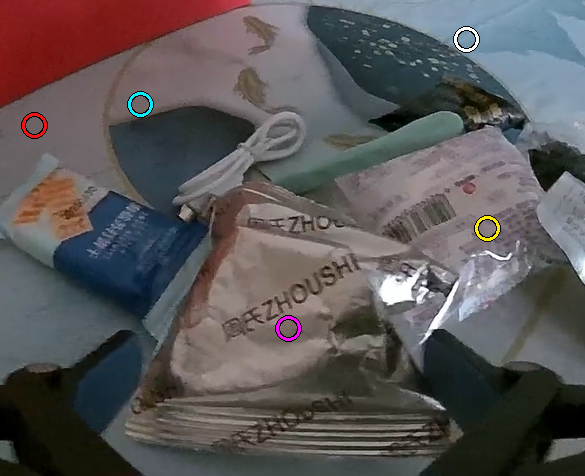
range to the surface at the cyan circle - 26cm.
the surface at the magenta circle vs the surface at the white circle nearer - The surface at the magenta circle.
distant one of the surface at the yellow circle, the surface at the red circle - The surface at the red circle.
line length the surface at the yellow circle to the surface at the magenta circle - 8cm.
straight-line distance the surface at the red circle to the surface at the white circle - 30cm.
